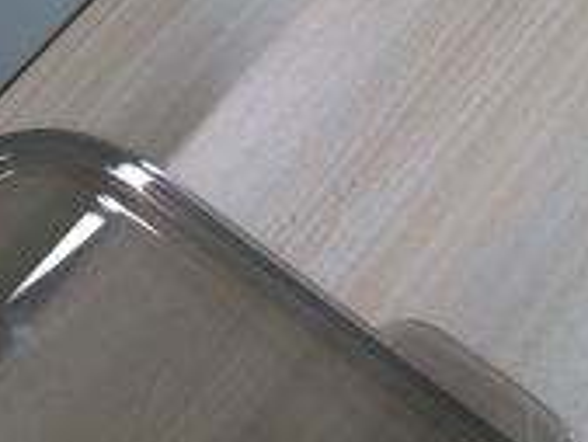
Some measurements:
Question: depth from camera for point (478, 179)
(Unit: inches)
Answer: 6.5 inches

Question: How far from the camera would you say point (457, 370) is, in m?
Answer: 0.151 meters

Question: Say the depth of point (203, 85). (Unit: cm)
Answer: 17.6 centimeters

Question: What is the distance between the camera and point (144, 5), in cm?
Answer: 18.4 centimeters

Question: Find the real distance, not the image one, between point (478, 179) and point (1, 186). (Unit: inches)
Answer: 4.1 inches

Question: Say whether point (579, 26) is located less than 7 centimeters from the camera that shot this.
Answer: No

